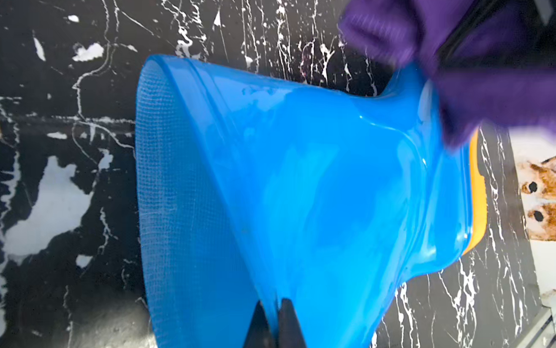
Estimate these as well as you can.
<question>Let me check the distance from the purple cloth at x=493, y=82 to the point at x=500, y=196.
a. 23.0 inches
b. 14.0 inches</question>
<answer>b.</answer>
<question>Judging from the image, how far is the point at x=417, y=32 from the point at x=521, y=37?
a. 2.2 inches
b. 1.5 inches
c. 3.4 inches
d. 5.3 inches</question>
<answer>a.</answer>
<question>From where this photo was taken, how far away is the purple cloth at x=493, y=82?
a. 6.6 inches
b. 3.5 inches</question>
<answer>a.</answer>
